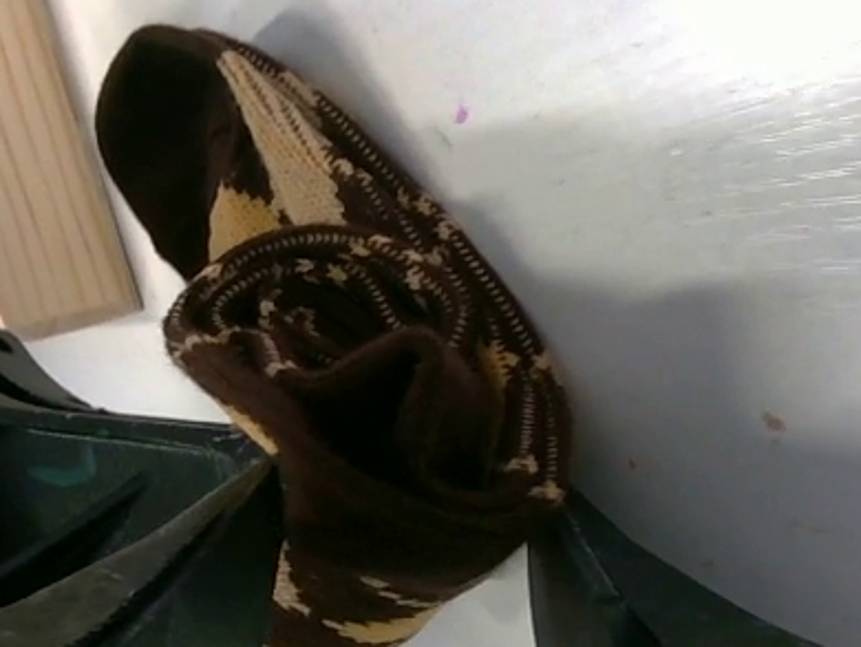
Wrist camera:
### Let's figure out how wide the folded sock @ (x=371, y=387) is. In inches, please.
2.0 in

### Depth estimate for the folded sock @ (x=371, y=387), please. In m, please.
0.121 m

